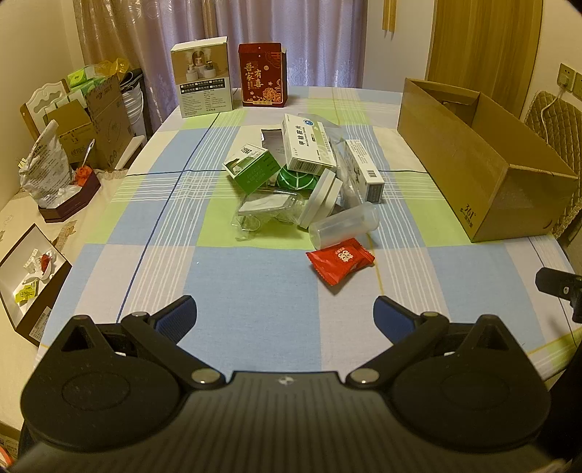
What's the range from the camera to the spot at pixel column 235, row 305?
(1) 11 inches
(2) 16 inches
(1)
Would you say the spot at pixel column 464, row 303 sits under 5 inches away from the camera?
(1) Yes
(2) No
(2)
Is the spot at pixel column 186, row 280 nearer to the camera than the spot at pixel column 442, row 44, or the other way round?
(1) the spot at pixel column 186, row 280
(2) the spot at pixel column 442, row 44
(1)
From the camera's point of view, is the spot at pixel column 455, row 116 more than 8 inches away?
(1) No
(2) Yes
(2)
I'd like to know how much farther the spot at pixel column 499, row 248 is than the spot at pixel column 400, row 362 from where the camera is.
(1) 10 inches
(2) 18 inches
(1)
